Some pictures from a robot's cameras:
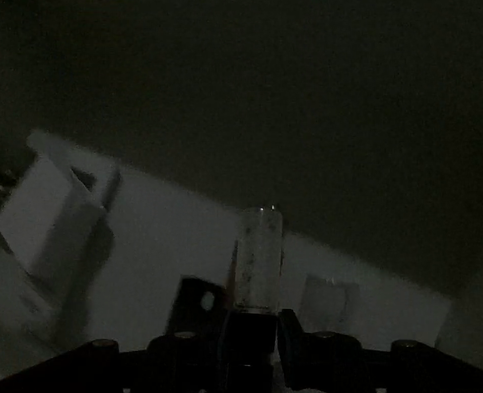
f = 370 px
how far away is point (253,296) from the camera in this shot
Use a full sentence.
The range from the camera to point (253,296) is 13.2 cm.
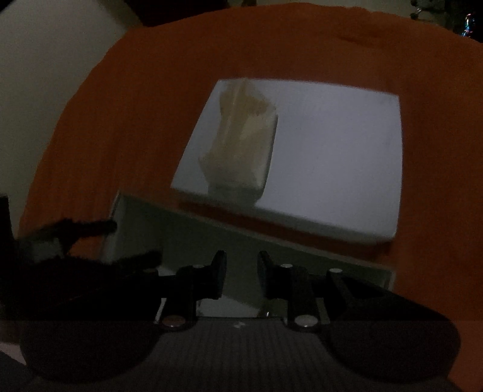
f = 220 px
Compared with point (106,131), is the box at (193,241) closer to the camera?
Yes
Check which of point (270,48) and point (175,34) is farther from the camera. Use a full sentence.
From the camera's viewpoint, the farther of point (270,48) and point (175,34) is point (175,34).
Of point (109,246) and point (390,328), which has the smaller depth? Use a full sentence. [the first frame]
For point (109,246) versus point (390,328), closer to the camera is point (390,328).
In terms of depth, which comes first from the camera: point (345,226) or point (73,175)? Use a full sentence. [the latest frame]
Of point (345,226) and point (73,175), the shallower in depth is point (345,226).
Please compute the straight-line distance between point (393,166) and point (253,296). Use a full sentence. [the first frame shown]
In the real scene, point (393,166) and point (253,296) are separated by 12.8 cm, point to point.
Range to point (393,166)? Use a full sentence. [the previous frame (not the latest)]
Point (393,166) is at a depth of 21.0 cm.
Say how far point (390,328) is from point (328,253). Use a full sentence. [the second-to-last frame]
Going straight from point (390,328) to point (328,253) covers 5.7 cm.
